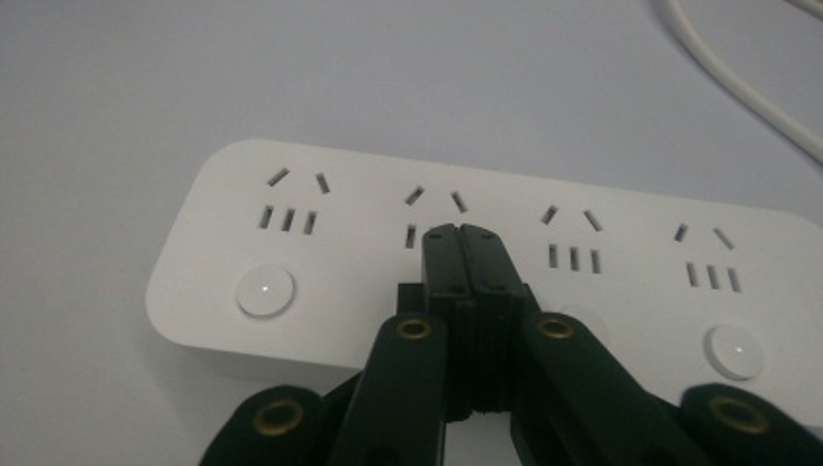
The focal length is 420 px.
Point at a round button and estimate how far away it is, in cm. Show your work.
Pixel: (266, 284)
Edge pixels: (237, 292), (294, 292)
Apparent size = 294 - 237 = 57 px
Actual size ≈ 1.4 cm
Distance = focal length × actual size / apparent size = 420 × 1.4 / 57 = 10.3 cm
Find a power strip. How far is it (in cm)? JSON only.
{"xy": [688, 276], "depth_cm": 12.5}
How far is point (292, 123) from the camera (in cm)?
18.3
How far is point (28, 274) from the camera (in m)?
0.140
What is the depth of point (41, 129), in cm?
16.9
